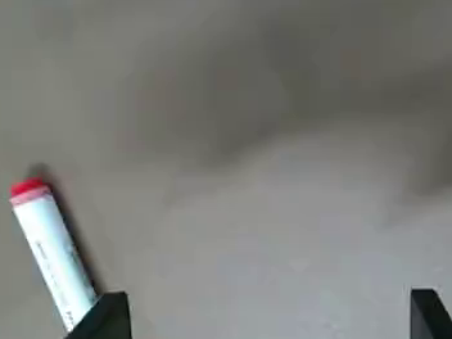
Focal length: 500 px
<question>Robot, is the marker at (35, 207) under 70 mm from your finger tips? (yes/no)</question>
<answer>No</answer>
